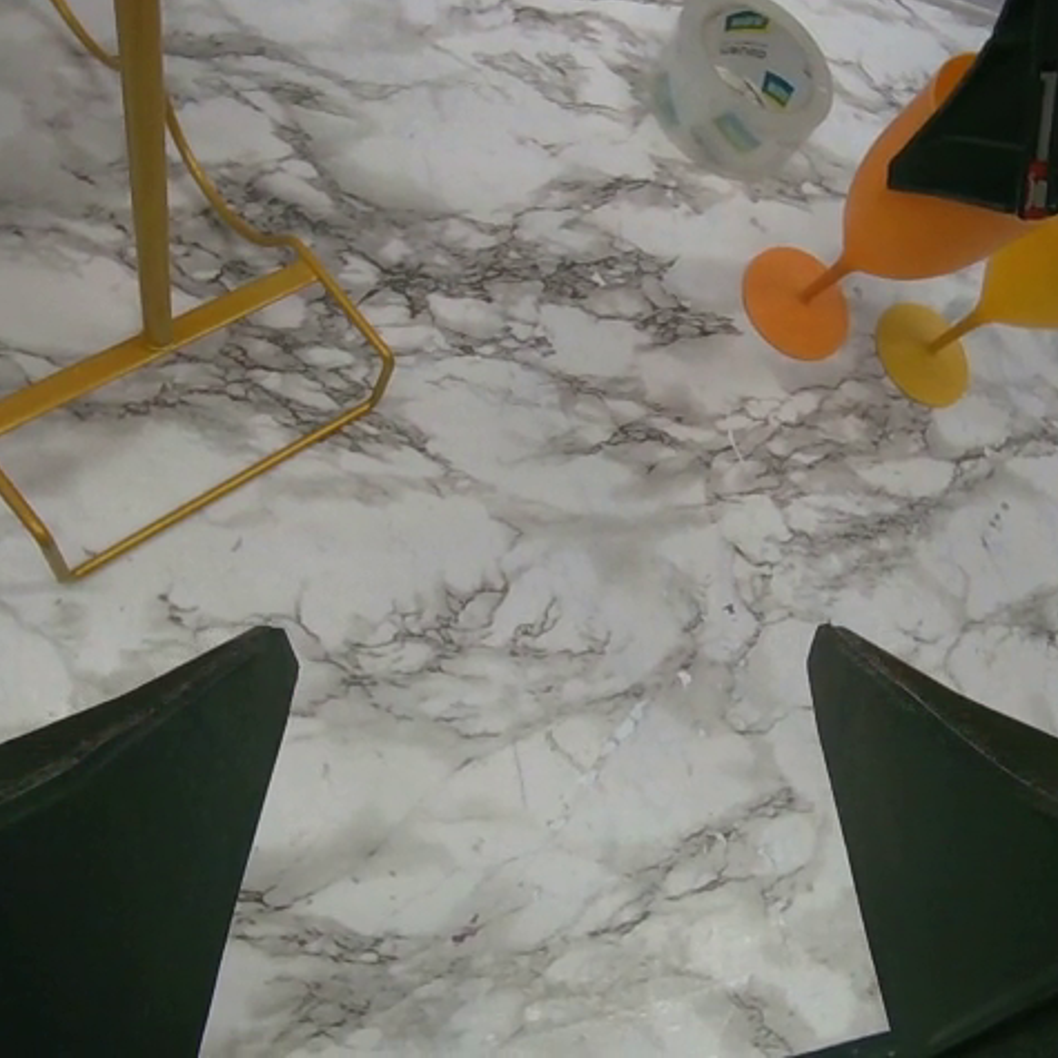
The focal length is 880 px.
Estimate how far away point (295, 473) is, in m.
0.391
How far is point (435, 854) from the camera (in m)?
0.366
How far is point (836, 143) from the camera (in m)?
0.601
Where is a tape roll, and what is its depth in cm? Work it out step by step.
Location: (709, 105)
Edges: (664, 54), (824, 116)
Apparent span = √((824 - 664)² + (116 - 54)²) = 172 px
Actual span ≈ 10.5 cm
Distance = focal length · actual span / apparent span = 880 · 10.5 / 172 = 53.7 cm
